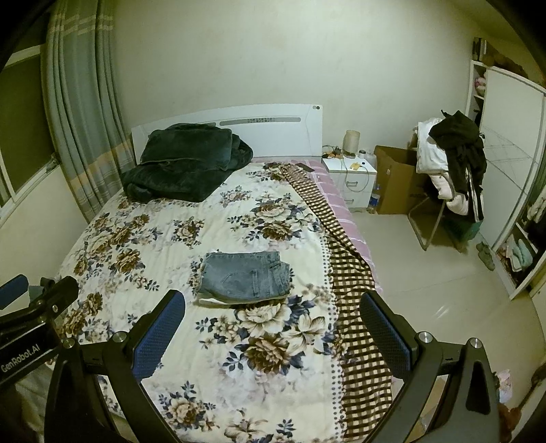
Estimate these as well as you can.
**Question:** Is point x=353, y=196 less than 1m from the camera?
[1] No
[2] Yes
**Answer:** [1]

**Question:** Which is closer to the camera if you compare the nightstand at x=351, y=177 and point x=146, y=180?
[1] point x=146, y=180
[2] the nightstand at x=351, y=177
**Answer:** [1]

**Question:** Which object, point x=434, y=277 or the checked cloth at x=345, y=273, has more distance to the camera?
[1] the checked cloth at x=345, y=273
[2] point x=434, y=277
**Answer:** [2]

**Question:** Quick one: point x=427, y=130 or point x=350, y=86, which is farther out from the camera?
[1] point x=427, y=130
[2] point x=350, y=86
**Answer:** [2]

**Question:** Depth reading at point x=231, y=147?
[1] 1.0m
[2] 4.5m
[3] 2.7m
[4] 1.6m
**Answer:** [4]

